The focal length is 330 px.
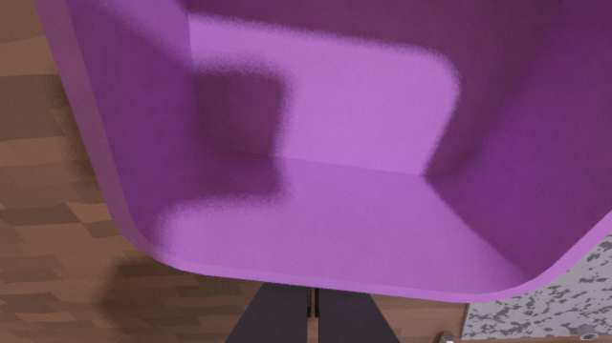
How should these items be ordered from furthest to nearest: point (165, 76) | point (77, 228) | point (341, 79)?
point (77, 228), point (341, 79), point (165, 76)

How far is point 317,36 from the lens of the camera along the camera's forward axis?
0.319 feet

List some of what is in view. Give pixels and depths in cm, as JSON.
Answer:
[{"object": "nut", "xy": [586, 332], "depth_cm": 20.2}, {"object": "bin", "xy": [348, 136], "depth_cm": 11.9}]

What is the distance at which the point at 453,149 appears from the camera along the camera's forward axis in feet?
0.397

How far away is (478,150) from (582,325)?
174mm

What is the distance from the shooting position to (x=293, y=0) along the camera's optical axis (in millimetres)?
91

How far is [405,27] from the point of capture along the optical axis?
9.5 cm

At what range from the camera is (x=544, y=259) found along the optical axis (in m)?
0.083

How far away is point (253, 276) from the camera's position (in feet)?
0.292

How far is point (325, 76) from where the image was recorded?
0.105 meters

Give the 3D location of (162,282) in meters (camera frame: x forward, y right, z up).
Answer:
(0.198, -0.087, -0.067)

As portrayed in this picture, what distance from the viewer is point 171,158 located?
3.78 inches

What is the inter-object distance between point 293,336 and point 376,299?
0.133 metres

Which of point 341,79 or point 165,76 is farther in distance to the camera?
point 341,79

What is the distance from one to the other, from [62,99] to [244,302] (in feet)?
0.493

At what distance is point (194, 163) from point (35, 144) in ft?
0.261

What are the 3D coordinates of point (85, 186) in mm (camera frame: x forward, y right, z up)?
(149, -100, -7)

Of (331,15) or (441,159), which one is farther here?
(441,159)
